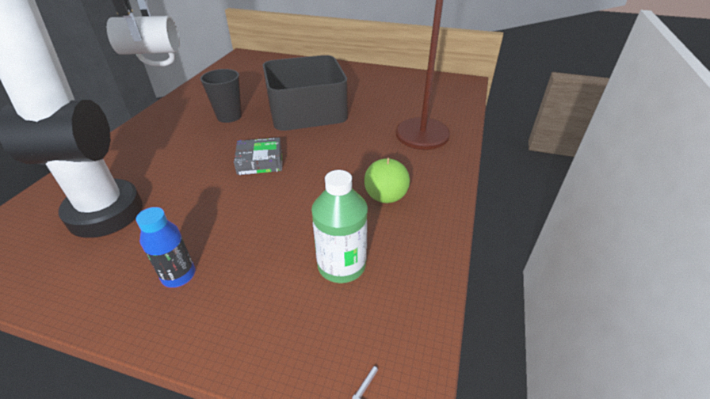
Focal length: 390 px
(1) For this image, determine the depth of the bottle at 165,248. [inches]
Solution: 18.2
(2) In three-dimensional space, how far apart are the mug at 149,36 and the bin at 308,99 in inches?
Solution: 12.6
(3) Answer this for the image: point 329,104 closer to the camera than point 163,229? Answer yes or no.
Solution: No.
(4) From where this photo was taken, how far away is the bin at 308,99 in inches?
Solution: 30.5
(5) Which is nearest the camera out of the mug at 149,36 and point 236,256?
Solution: point 236,256
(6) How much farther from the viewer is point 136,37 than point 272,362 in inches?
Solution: 11.5
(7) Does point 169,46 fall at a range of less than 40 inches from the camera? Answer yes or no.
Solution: Yes.
